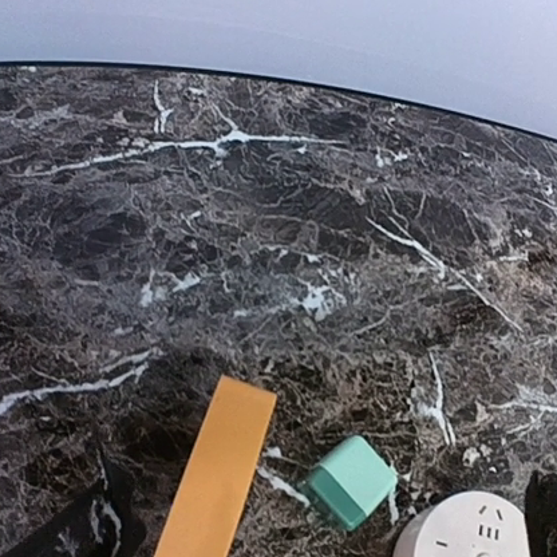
Q: how far left-right is the round pink socket seen at (x=482, y=550) relative to the hand
A. right by 9.0 cm
B. left by 9.0 cm
A: A.
Q: how far left-right is the mint cube adapter seen at (x=352, y=481) relative to the hand
In centimeters, please.
A: right by 1.0 cm
Q: how far left-right is the orange power strip seen at (x=214, y=481) relative to the hand
A. left by 5.7 cm
B. right by 5.7 cm
A: A.
Q: For pointing straight at the round pink socket seen at (x=482, y=550), is the needed shift up or down in the camera frame?
A. up
B. down
A: B.
Q: What is the distance between the camera and the mint cube adapter seen at (x=352, y=481)?
A. 24.1 cm
B. 42.4 cm
A: A.
Q: How far should the end effector advance along its axis to be level with the orange power strip seen at (x=214, y=481)?
A. 4.9 cm
B. 7.6 cm
A: B.
